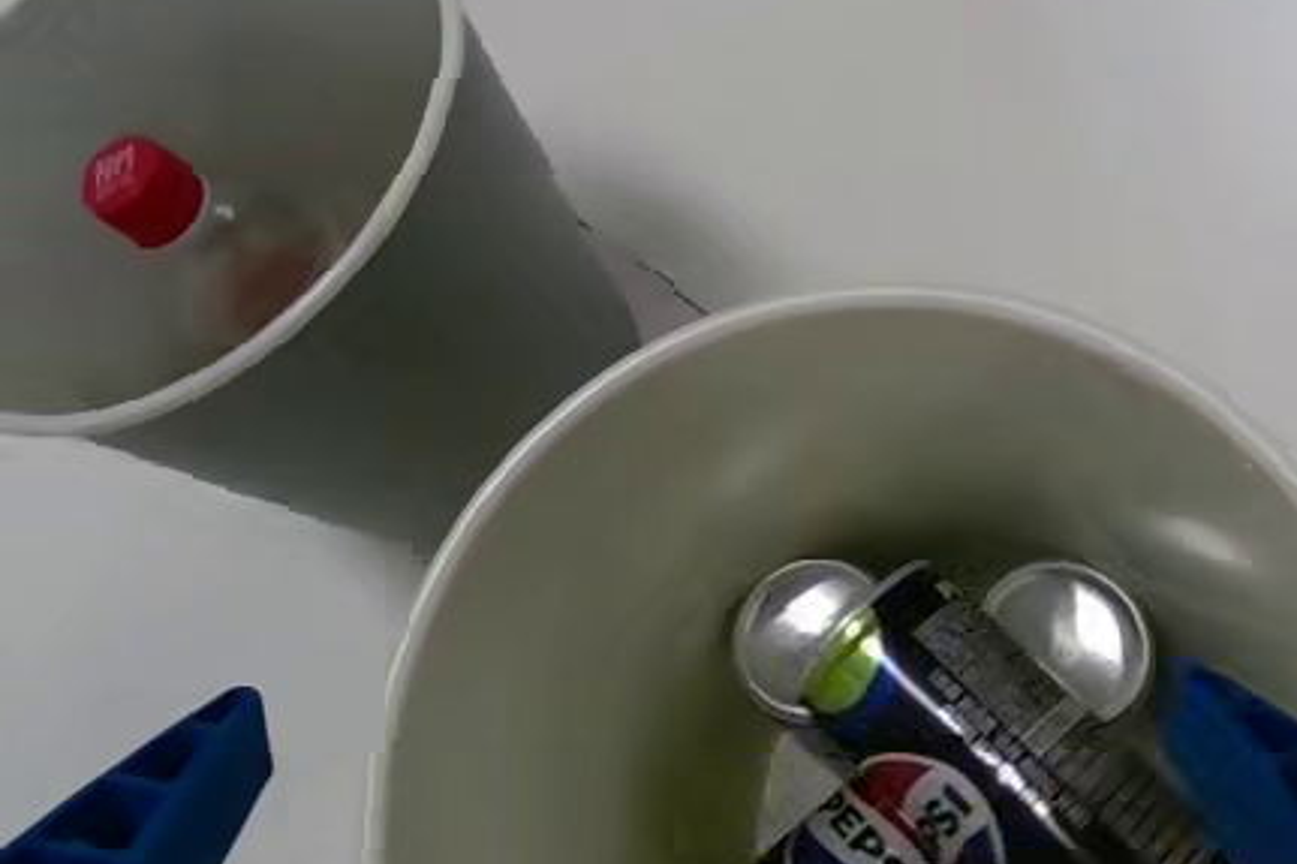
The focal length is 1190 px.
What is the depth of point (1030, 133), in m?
0.534
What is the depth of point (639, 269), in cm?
56.8
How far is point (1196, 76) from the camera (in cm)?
52.4
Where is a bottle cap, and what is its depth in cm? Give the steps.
Pixel: (136, 191)
Endpoints: (116, 230), (169, 150)
Apparent size = √((169 − 116)² + (230 − 150)²) = 96 px
True size ≈ 3.1 cm
Depth = focal length × true size / apparent size = 1190 × 3.1 / 96 = 38.4 cm
